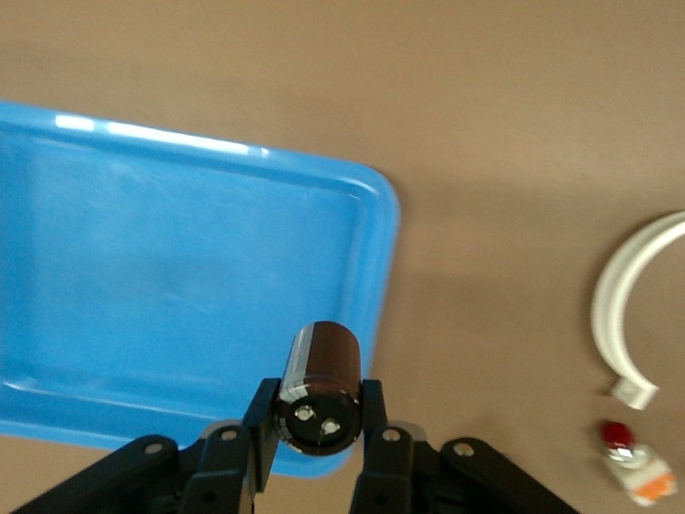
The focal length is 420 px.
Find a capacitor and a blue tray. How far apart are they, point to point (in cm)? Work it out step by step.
Capacitor: at (319, 387), depth ≈ 13.4 cm
Blue tray: at (162, 269), depth ≈ 33.6 cm
Difference across the image ≈ 14.5 cm
Depth difference = 33.6 − 13.4 = 20.2 cm
Total distance = √(difference across the image² + depth difference²) = √(14.5² + 20.2²) = 24.9 cm
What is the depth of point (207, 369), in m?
0.357
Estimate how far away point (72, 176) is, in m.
0.316
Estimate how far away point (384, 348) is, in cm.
35.7
